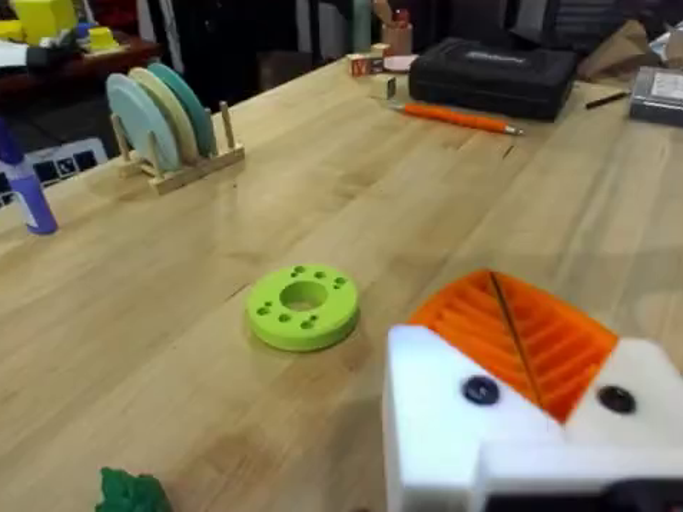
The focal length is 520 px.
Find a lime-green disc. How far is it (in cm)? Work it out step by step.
Pixel: (302, 299)
Edge pixels: (246, 308), (357, 308)
Span in pixels = 357 − 246 = 111 px
Physical span ≈ 8.6 cm
Depth = focal length × physical span / span in pixels = 520 × 8.6 / 111 = 40.3 cm
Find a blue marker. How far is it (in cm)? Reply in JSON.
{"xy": [19, 170], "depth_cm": 48.9}
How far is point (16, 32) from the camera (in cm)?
149.8
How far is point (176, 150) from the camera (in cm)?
57.2
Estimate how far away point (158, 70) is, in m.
0.579
